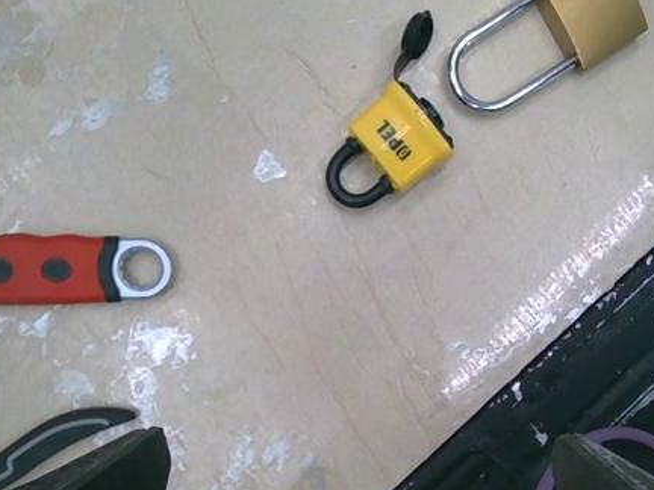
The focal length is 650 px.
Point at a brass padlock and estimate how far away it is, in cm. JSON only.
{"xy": [589, 6], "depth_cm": 34.9}
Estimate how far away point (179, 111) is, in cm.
34.0
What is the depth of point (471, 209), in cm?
36.7
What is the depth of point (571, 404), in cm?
38.1
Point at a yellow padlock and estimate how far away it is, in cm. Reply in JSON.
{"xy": [398, 135], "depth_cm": 33.0}
